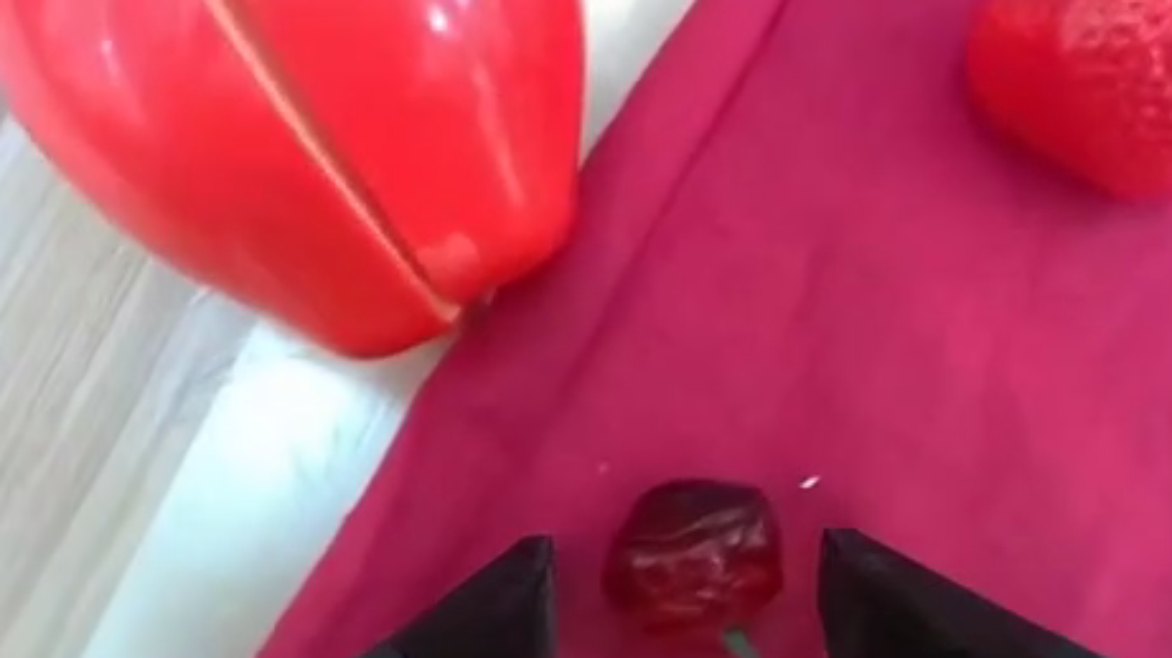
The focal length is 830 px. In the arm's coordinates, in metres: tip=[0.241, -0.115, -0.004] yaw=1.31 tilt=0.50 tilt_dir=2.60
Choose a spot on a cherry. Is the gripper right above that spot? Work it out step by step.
Cherry: at (692, 552)
Spot straight below the gripper: (684, 568)
Error right in the image ≈ 0.001 m
Error up in the image ≈ 0.002 m
Image right, in the arm's axes = (cos(yaw), sin(yaw)) = (cos(1.31), sin(1.31)) = (0.258, 0.966)
Image up, in the arm's axes = (-sin(yaw), cos(yaw)) = (-0.966, 0.258)
Move = error right × image right + error up × image up = 0.001 × (0.258, 0.966) + 0.002 × (-0.966, 0.258) = (-0.002, 0.001) m
Goal = tip + move = (0.241, -0.115) + (-0.002, 0.001) = (0.239, -0.114) m
Length of the move = √((-0.002)² + 0.001²) = 0.002 m
Lined up (within 0.02 m)? 0.002 < 0.02, so yes
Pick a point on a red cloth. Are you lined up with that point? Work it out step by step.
Red cloth: at (1109, 395)
Spot straight below the gripper: (684, 568)
Error right in the image ≈ 0.069 m
Error up in the image ≈ 0.026 m
Image right, in the arm's axes = (cos(yaw), sin(yaw)) = (cos(1.31), sin(1.31)) = (0.258, 0.966)
Image up, in the arm's axes = (-sin(yaw), cos(yaw)) = (-0.966, 0.258)
Move = error right × image right + error up × image up = 0.069 × (0.258, 0.966) + 0.026 × (-0.966, 0.258) = (-0.007, 0.073) m
Goal = tip + move = (0.241, -0.115) + (-0.007, 0.073) = (0.234, -0.042) m
Length of the move = √((-0.007)² + 0.073²) = 0.073 m
Lined up (within 0.02 m)? 0.073 ≥ 0.02, so no
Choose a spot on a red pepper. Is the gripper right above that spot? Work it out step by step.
Red pepper: at (308, 125)
Spot straight below the gripper: (684, 568)
Error right in the image ≈ -0.042 m
Error up in the image ≈ 0.041 m
Image right, in the arm's axes = (cos(yaw), sin(yaw)) = (cos(1.31), sin(1.31)) = (0.258, 0.966)
Image up, in the arm's axes = (-sin(yaw), cos(yaw)) = (-0.966, 0.258)
Move = error right × image right + error up × image up = -0.042 × (0.258, 0.966) + 0.041 × (-0.966, 0.258) = (-0.050, -0.030) m
Goal = tip + move = (0.241, -0.115) + (-0.050, -0.030) = (0.191, -0.145) m
Length of the move = √((-0.050)² + (-0.030)²) = 0.058 m
Lined up (within 0.02 m)? 0.058 ≥ 0.02, so no
